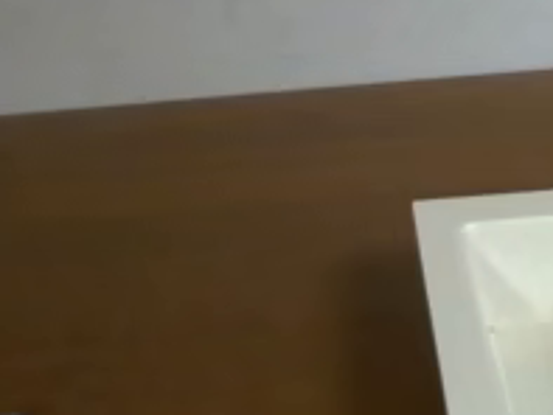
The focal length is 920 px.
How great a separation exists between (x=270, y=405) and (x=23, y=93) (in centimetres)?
36.3

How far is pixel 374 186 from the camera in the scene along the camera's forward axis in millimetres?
496

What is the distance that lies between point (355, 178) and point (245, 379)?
0.554 feet

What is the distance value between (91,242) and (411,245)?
0.546 feet

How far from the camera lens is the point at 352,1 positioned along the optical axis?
0.592m

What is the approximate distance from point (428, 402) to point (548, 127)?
243mm

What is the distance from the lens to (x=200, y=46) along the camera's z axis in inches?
24.21

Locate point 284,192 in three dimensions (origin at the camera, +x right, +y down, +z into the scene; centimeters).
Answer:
(0.6, -0.8, 50.2)

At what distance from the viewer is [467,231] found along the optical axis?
36.4 centimetres

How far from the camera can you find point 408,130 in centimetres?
54.9

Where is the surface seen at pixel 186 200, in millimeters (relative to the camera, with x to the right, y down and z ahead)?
(-48, -4, 510)

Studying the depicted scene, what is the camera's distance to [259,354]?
1.265 ft

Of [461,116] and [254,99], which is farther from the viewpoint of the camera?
[254,99]

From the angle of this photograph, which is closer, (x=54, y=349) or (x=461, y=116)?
(x=54, y=349)

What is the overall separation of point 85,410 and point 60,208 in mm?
174

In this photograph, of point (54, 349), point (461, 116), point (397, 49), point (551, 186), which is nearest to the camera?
point (54, 349)

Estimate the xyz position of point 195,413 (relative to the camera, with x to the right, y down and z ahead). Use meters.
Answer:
(-0.030, 0.080, 0.360)

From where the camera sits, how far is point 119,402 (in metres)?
0.374

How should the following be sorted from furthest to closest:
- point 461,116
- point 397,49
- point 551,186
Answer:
1. point 397,49
2. point 461,116
3. point 551,186

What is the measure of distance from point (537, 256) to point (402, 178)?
145 mm

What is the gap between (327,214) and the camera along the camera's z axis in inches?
18.73

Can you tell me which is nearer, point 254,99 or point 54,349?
point 54,349

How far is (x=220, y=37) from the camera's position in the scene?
611 mm
